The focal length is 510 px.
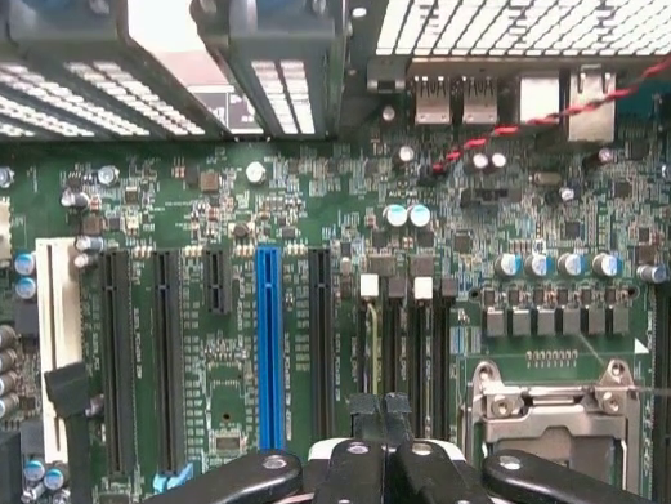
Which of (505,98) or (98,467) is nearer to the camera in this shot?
(505,98)

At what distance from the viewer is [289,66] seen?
0.372 feet

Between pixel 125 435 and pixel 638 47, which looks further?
pixel 125 435

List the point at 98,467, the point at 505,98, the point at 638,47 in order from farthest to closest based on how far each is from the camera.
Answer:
the point at 98,467 > the point at 505,98 > the point at 638,47

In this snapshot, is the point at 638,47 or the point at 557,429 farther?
the point at 557,429

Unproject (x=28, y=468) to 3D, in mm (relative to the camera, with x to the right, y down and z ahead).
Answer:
(-122, 86, 202)

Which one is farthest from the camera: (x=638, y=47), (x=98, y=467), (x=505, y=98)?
(x=98, y=467)

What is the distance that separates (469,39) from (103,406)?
0.630ft

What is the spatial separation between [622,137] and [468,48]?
0.090m

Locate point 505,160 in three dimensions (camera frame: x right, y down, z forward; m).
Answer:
(0.066, -0.035, 0.194)

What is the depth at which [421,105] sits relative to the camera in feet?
0.617

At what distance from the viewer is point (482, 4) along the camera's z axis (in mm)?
129

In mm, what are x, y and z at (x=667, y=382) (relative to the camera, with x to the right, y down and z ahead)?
(140, 55, 208)

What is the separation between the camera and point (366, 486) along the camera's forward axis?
90mm

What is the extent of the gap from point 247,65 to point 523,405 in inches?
6.82

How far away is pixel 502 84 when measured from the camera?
187mm

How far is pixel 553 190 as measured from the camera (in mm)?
202

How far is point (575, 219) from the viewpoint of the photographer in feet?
0.679

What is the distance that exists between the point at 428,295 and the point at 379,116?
73 millimetres

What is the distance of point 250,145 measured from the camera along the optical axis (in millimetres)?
205

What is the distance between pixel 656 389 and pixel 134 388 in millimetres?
218

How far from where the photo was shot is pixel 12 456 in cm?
20.2

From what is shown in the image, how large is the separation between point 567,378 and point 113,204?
20.0 centimetres
